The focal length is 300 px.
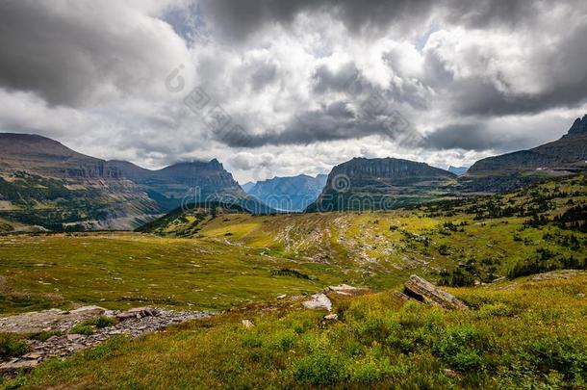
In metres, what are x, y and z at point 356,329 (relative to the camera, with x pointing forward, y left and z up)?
(14.25, -3.04, -6.50)

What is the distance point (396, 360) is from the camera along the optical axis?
10.2 metres

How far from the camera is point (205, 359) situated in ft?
41.2

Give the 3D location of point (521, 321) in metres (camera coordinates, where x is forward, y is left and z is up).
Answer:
(12.91, -9.95, -5.51)

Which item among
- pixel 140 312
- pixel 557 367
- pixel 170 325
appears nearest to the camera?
pixel 557 367

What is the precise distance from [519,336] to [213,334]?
49.1 ft

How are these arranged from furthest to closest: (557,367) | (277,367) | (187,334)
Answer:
(187,334), (277,367), (557,367)

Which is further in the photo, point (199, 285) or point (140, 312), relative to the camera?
point (199, 285)

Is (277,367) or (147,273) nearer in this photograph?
(277,367)

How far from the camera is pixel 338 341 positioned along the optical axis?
13.2m

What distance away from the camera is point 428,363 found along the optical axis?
30.8 feet

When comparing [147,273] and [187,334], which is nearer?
[187,334]

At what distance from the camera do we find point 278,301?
3141cm

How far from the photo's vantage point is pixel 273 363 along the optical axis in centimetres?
1151

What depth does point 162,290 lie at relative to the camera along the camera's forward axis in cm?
5897

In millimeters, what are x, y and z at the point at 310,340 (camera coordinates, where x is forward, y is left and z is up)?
(12922, -737, -6356)

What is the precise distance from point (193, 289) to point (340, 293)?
4568 centimetres

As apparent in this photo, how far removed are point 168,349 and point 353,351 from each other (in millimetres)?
10047

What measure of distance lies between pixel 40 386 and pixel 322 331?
12.3 metres

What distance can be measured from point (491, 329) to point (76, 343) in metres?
24.6

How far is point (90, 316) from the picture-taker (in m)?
28.4

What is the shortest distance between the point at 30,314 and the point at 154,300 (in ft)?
58.3

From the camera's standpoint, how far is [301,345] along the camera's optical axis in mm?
13094
